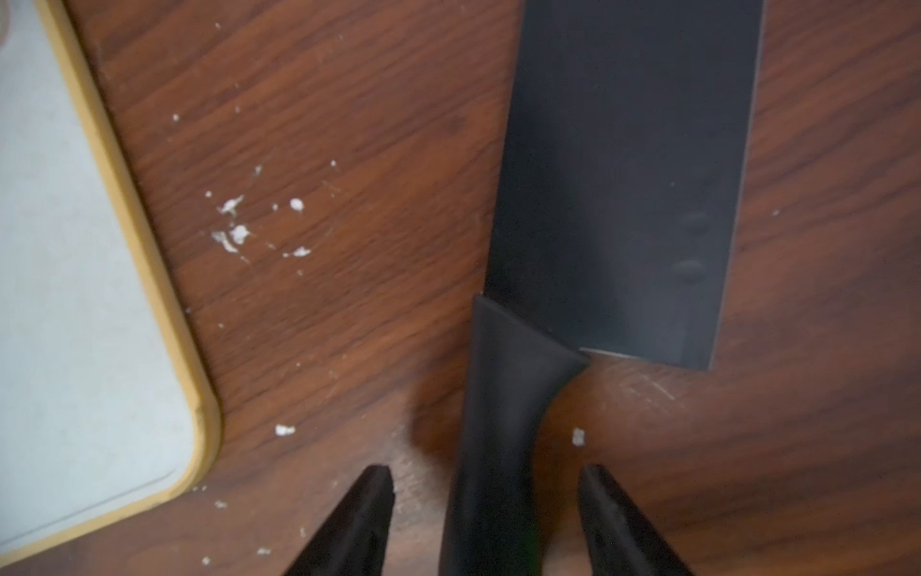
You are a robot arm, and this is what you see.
Relative to where the gripper currently aims, the blade @ x=631, y=111 lies 4.7 cm to the right and 8.9 cm up.
Measured sideways from the fingers, the position of the cutting board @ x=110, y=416 is 13.7 cm to the left.
The forward offset of the blade @ x=631, y=111 from the gripper's fingertips along the approach axis is 4.5 cm.
